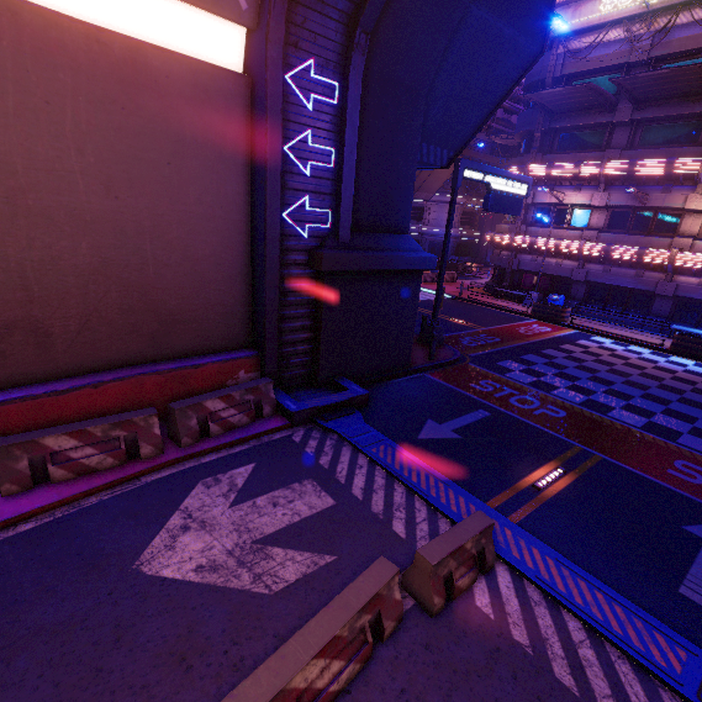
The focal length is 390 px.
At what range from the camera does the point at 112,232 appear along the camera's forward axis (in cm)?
821

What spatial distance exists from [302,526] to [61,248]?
6818 millimetres

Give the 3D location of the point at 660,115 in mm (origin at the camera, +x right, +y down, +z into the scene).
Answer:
(17429, -13207, 22045)

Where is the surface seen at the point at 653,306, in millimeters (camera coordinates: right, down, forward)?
(18505, -2691, 23604)

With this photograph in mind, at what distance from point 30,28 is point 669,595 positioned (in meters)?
13.4

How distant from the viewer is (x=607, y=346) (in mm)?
20039

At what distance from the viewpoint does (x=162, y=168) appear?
27.7 feet

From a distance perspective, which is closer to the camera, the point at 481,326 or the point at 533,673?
the point at 533,673

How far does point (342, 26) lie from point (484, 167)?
27.6ft

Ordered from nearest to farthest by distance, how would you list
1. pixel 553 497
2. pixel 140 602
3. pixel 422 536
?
pixel 140 602 < pixel 422 536 < pixel 553 497

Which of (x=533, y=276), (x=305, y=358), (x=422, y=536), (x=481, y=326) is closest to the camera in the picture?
(x=422, y=536)

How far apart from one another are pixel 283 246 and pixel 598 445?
9.69 metres

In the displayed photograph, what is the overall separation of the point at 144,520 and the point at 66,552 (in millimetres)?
1073

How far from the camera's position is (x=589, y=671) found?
4692mm

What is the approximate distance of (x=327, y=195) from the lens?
1042cm

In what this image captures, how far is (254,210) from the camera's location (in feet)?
31.9

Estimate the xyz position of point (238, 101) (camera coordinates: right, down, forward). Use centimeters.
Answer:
(-246, -549, 900)

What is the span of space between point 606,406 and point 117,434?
13.7 meters

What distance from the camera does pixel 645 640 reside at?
198 inches

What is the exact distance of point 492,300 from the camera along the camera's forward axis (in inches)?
1151

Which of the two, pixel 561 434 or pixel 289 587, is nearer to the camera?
pixel 289 587

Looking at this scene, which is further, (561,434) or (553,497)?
(561,434)

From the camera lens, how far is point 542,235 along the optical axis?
28059 millimetres
